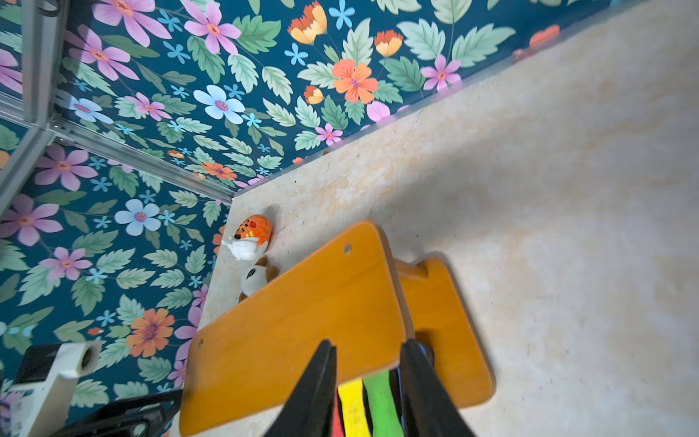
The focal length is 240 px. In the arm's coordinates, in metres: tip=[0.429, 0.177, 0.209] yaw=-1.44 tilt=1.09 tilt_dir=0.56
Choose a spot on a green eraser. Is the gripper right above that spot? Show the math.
Green eraser: at (380, 404)
Where the gripper would land: (491, 350)
Error right in the image ≈ -0.110 m
Error up in the image ≈ -0.049 m
Image right, in the arm's axes = (cos(yaw), sin(yaw)) = (cos(-1.44), sin(-1.44)) = (0.130, -0.991)
Image up, in the arm's axes = (-sin(yaw), cos(yaw)) = (0.991, 0.130)
Move = error right × image right + error up × image up = -0.110 × (0.130, -0.991) + (-0.049) × (0.991, 0.130) = (-0.063, 0.103) m
Target = tip + move = (0.429, 0.177) + (-0.063, 0.103) = (0.366, 0.280) m
Distance to move = √((-0.063)² + 0.103²) = 0.121 m
Lined up (within 0.02 m)? 0.121 ≥ 0.02, so no
